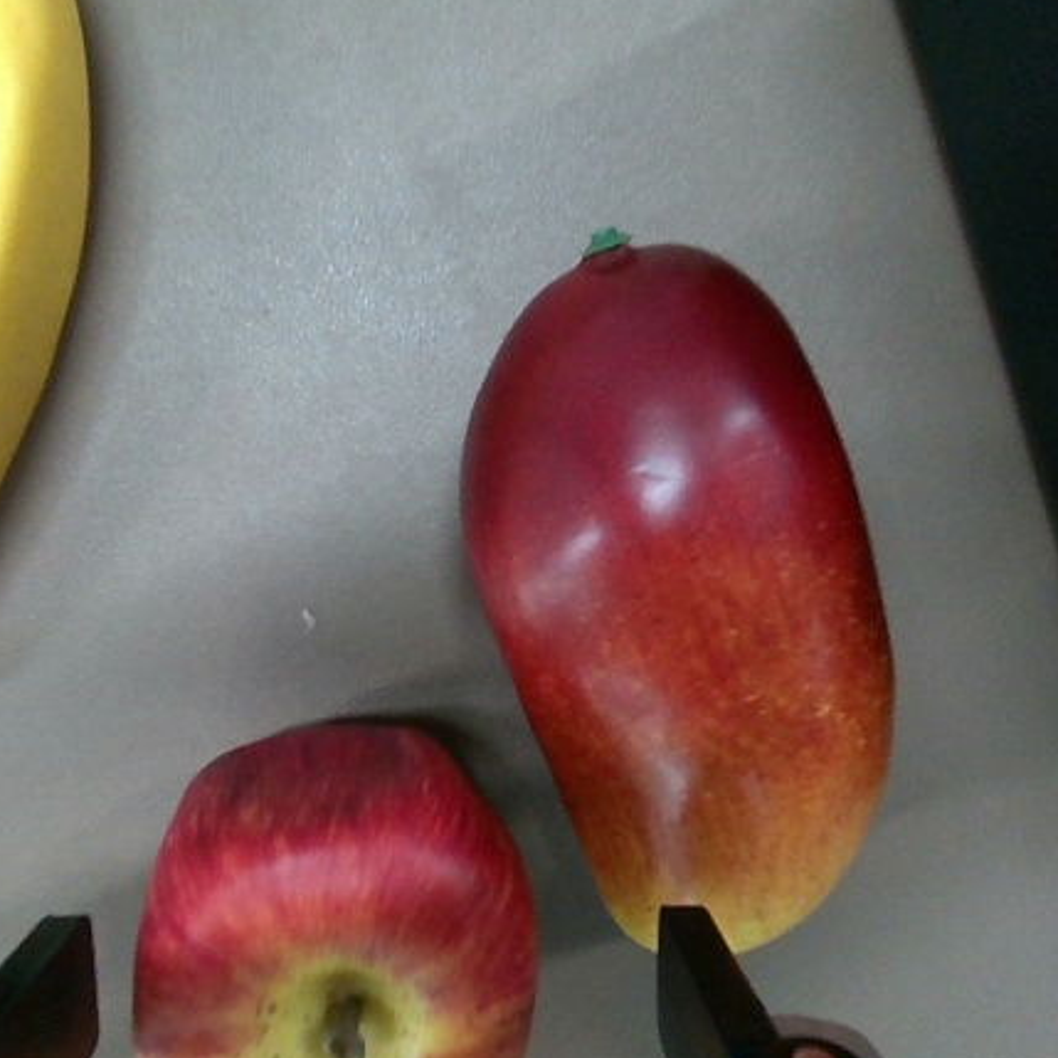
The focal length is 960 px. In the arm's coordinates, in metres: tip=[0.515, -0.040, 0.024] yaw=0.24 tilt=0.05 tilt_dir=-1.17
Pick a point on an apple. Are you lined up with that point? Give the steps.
Apple: at (339, 965)
Going straight down, the gripper lands at: (381, 931)
Error right in the image ≈ -0.004 m
Error up in the image ≈ 0.012 m, after correcting for the viewing angle (in raw pixels, the point is below the landing spot)
Image right, in the arm's axes = (cos(yaw), sin(yaw)) = (cos(0.24), sin(0.24)) = (0.971, 0.238)
Image up, in the arm's axes = (-sin(yaw), cos(yaw)) = (-0.238, 0.971)
Move = error right × image right + error up × image up = -0.004 × (0.971, 0.238) + 0.012 × (-0.238, 0.971) = (-0.007, 0.011) m
New position = tip + move = (0.515, -0.040) + (-0.007, 0.011) = (0.508, -0.029) m
Length of the move = √((-0.007)² + 0.011²) = 0.013 m
Lined up (within 0.02 m)? 0.013 < 0.02, so yes
